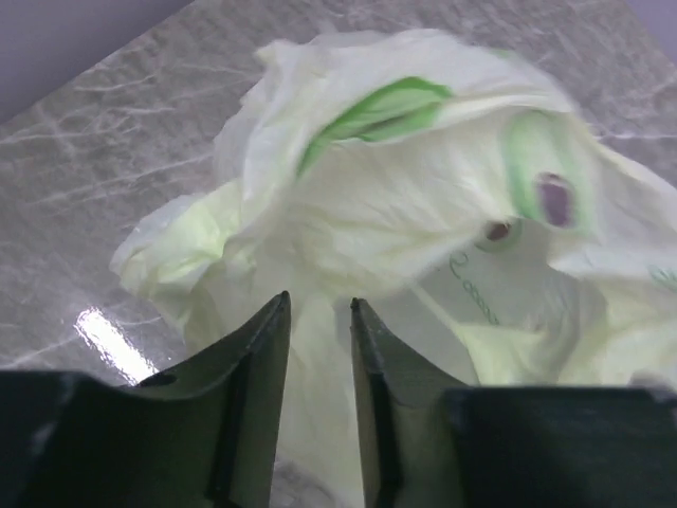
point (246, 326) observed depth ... 11.3 cm
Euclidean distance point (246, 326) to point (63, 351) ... 23.6 cm
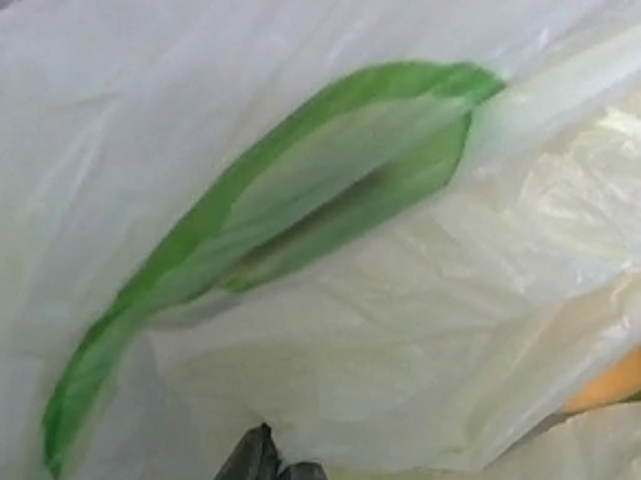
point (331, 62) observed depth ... 12.9 cm
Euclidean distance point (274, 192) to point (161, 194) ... 2.1 cm
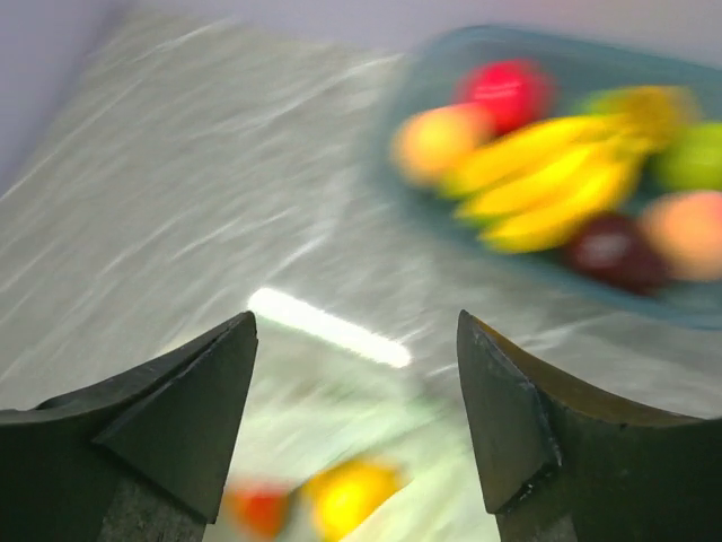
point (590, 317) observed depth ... 41.9 cm
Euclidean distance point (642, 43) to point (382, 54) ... 29.1 cm
